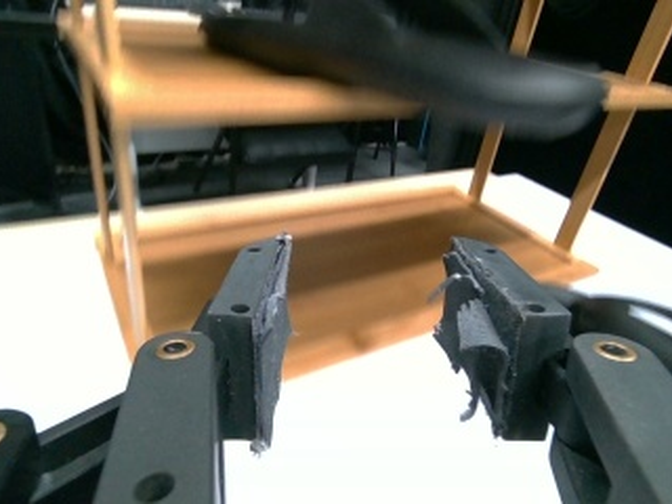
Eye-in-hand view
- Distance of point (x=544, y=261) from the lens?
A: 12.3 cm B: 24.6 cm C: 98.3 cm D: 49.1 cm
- D
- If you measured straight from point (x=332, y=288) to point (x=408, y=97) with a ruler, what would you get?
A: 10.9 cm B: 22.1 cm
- B
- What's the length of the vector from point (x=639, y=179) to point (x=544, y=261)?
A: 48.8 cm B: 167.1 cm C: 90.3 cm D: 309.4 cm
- C
